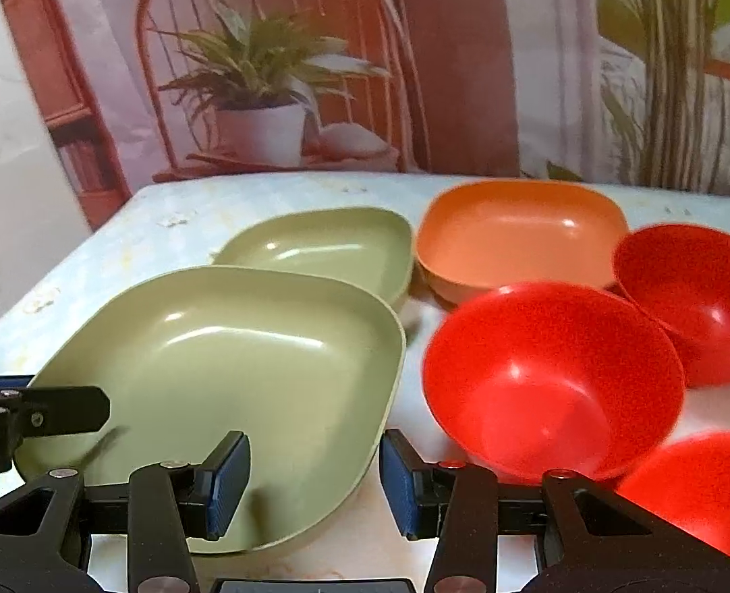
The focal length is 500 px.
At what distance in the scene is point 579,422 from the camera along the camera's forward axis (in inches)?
8.80

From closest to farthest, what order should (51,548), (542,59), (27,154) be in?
(51,548) < (542,59) < (27,154)

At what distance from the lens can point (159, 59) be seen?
627mm

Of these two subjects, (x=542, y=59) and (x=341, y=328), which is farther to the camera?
(x=542, y=59)

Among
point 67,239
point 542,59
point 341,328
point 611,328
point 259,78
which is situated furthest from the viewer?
point 67,239

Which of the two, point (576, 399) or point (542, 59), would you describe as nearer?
point (576, 399)

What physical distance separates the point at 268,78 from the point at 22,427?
21.77 inches

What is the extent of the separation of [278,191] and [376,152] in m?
0.15

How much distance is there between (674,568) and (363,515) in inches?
6.74

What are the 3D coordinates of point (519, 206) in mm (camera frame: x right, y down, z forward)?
(122, -71, 381)

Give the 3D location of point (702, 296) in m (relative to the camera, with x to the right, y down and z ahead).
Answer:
(0.211, -0.003, 0.262)

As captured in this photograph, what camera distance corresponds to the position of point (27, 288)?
3.203 feet

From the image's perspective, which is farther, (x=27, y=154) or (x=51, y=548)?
(x=27, y=154)

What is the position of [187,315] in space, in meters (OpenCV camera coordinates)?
(-0.076, 0.008, 0.206)

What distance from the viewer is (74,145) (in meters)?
0.80

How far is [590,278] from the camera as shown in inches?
12.18

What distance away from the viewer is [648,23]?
15.03 inches

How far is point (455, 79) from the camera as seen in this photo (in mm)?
511

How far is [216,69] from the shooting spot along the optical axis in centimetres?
60.7

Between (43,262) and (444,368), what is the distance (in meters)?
1.09

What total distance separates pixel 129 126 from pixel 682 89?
2.550 feet

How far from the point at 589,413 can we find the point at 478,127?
399 mm

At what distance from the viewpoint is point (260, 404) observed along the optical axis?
0.582ft
